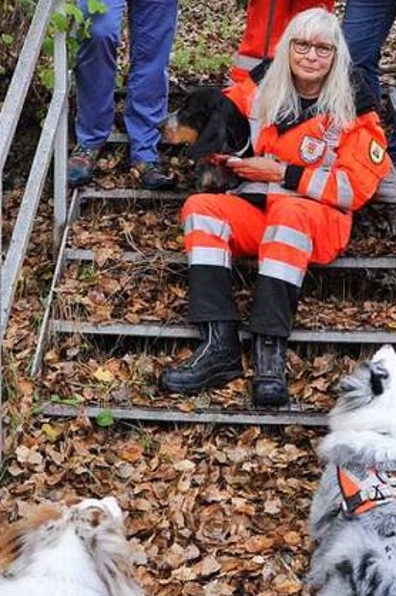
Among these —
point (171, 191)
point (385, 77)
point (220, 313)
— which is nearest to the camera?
point (220, 313)

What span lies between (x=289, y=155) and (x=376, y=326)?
958mm

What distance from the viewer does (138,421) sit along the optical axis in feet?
14.5

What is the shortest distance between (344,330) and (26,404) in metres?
1.54

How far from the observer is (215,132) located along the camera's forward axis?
4719mm

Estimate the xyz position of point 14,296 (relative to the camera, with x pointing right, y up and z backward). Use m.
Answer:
(-0.99, 0.01, -5.13)

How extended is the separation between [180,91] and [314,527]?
344 cm

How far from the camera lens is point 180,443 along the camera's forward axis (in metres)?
4.36

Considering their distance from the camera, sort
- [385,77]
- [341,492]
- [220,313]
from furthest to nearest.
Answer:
[385,77] → [220,313] → [341,492]

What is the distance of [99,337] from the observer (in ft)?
15.6

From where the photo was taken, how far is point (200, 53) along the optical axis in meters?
7.89

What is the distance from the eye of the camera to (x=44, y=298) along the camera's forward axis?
16.6ft

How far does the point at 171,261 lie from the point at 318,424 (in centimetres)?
119

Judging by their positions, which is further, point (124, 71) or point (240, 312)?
point (124, 71)

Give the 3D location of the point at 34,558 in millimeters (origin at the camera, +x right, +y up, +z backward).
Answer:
(-491, -772, -2978)

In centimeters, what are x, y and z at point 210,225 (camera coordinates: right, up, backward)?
(6, 34, -443)

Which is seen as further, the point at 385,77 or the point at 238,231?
the point at 385,77

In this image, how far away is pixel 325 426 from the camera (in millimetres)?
4369

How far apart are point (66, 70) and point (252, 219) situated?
133cm

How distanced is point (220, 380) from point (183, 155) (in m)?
1.61

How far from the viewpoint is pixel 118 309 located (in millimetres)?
4829

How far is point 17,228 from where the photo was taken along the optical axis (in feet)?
14.2

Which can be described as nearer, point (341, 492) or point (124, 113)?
point (341, 492)
